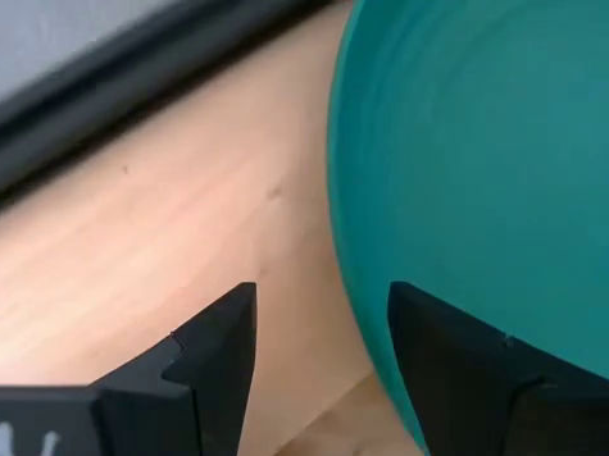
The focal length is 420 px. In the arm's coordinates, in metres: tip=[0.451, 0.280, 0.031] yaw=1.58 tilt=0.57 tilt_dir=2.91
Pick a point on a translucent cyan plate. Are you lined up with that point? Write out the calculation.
Translucent cyan plate: pixel (509, 114)
Where the gripper would land: (311, 309)
Offset right in the picture ≈ 0.069 m
Offset up in the picture ≈ 0.065 m
Picture right, in the arm's axes = (cos(yaw), sin(yaw)) = (cos(1.58), sin(1.58)) = (-0.009, 1.000)
Picture up, in the arm's axes = (-sin(yaw), cos(yaw)) = (-1.000, -0.009)
Move = offset right × picture right + offset up × picture up = 0.069 × (-0.009, 1.000) + 0.065 × (-1.000, -0.009) = (-0.066, 0.068) m
Target = tip + move = (0.451, 0.280) + (-0.066, 0.068) = (0.385, 0.348) m
Length of the move = √((-0.066)² + 0.068²) = 0.095 m
Lined up (within 0.02 m)? 0.095 ≥ 0.02, so no
